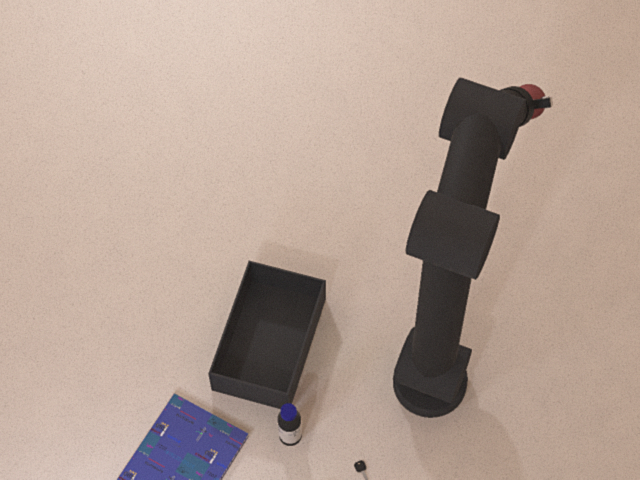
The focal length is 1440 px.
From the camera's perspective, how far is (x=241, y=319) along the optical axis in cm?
285.8

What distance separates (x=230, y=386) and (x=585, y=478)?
692 millimetres

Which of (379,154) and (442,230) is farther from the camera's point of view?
(379,154)

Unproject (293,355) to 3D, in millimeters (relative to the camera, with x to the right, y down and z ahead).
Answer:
(-52, 227, 2820)

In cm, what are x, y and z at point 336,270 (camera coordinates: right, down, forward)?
(3.3, 6.2, 291.1)

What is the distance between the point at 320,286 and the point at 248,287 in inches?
5.98

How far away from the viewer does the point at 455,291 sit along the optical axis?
7.733ft

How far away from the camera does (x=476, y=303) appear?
287.3cm

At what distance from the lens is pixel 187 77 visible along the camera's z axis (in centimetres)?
314.1

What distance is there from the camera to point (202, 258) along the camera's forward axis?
292.8 centimetres

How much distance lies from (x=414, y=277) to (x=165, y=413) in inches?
22.48

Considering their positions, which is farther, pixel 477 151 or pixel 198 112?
pixel 198 112

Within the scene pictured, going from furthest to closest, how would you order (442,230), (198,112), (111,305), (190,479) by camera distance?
(198,112) > (111,305) > (190,479) > (442,230)

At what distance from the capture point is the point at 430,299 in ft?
7.872

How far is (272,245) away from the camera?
9.647ft

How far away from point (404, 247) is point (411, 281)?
0.259ft

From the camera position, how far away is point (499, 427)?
2.747 m
